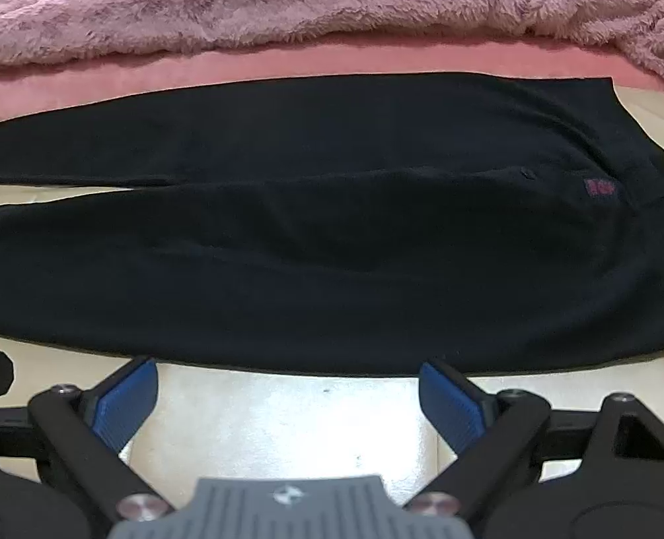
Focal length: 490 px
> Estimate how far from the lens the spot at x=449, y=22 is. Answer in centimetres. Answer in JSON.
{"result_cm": 55.4}
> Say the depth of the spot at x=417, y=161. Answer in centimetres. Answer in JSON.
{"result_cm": 43.8}
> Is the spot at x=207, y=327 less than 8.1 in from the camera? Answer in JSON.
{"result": false}
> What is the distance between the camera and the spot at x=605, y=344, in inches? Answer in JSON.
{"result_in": 12.4}
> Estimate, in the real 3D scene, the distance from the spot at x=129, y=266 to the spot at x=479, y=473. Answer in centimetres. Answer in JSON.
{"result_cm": 38.0}
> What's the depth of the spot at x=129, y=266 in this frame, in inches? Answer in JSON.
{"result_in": 15.5}
